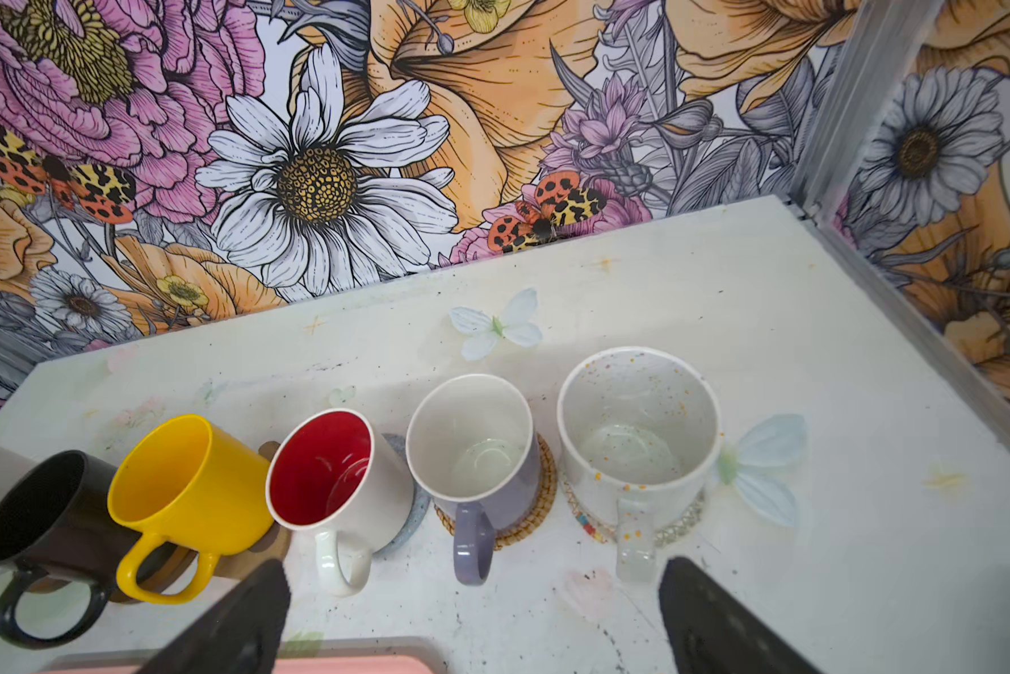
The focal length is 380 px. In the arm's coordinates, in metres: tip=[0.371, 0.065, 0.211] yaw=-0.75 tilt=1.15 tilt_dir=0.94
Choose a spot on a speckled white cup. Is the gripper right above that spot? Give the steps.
Speckled white cup: pixel (637, 425)
Going straight down, the gripper lands at: (553, 644)
Offset right in the image ≈ 0.082 m
Offset up in the image ≈ 0.130 m
Image right, in the arm's axes = (cos(yaw), sin(yaw)) = (cos(-0.75), sin(-0.75)) = (0.732, -0.682)
Image up, in the arm's axes = (-sin(yaw), cos(yaw)) = (0.682, 0.732)
Move = offset right · image right + offset up · image up = 0.082 · (0.732, -0.682) + 0.130 · (0.682, 0.732) = (0.149, 0.039) m
Target = tip + move = (0.371, 0.065) + (0.149, 0.039) = (0.520, 0.104) m
Distance to move = √(0.149² + 0.039²) = 0.154 m
Lined up (within 0.02 m)? 0.154 ≥ 0.02, so no
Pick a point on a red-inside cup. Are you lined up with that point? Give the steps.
Red-inside cup: pixel (340, 471)
Going straight down, the gripper lands at: (553, 644)
Offset right in the image ≈ -0.176 m
Offset up in the image ≈ 0.118 m
Image right, in the arm's axes = (cos(yaw), sin(yaw)) = (cos(-0.75), sin(-0.75)) = (0.732, -0.682)
Image up, in the arm's axes = (-sin(yaw), cos(yaw)) = (0.682, 0.732)
Move = offset right · image right + offset up · image up = -0.176 · (0.732, -0.682) + 0.118 · (0.682, 0.732) = (-0.048, 0.206) m
Target = tip + move = (0.371, 0.065) + (-0.048, 0.206) = (0.323, 0.271) m
Distance to move = √((-0.048)² + 0.206²) = 0.212 m
Lined up (within 0.02 m)? 0.212 ≥ 0.02, so no
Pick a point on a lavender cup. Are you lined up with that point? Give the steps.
Lavender cup: pixel (476, 448)
Going straight down, the gripper lands at: (553, 644)
Offset right in the image ≈ -0.050 m
Offset up in the image ≈ 0.128 m
Image right, in the arm's axes = (cos(yaw), sin(yaw)) = (cos(-0.75), sin(-0.75)) = (0.732, -0.682)
Image up, in the arm's axes = (-sin(yaw), cos(yaw)) = (0.682, 0.732)
Move = offset right · image right + offset up · image up = -0.050 · (0.732, -0.682) + 0.128 · (0.682, 0.732) = (0.051, 0.128) m
Target = tip + move = (0.371, 0.065) + (0.051, 0.128) = (0.422, 0.193) m
Distance to move = √(0.051² + 0.128²) = 0.138 m
Lined up (within 0.02 m)? 0.138 ≥ 0.02, so no
